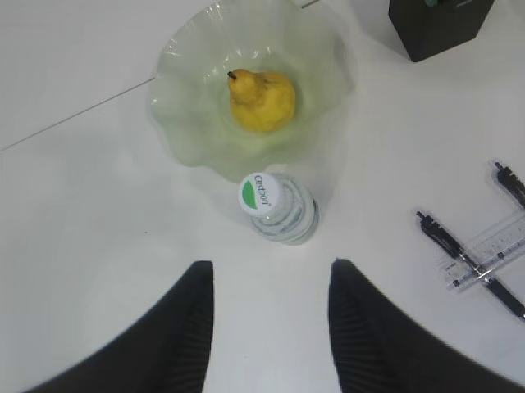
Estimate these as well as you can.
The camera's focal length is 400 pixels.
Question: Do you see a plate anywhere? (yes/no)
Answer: yes

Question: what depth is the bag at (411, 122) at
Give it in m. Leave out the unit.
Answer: bag not found

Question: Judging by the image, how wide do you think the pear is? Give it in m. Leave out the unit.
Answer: 0.070

